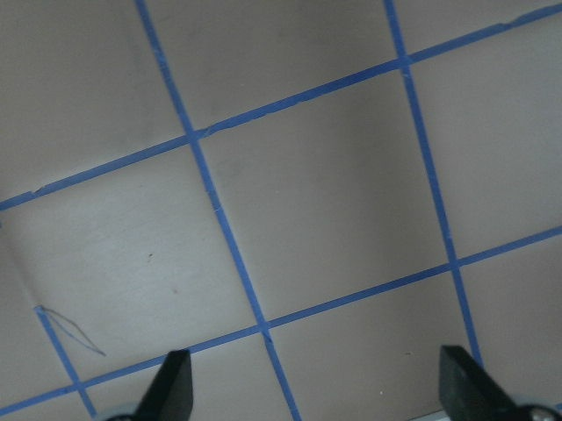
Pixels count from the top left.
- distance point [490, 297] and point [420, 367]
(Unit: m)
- 0.124 m
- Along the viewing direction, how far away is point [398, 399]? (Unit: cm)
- 52.9 cm
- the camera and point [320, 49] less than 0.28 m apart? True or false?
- false
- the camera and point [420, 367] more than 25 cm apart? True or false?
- true
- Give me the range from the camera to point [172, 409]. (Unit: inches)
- 4.8 in
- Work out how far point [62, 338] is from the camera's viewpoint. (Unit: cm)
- 50.0 cm
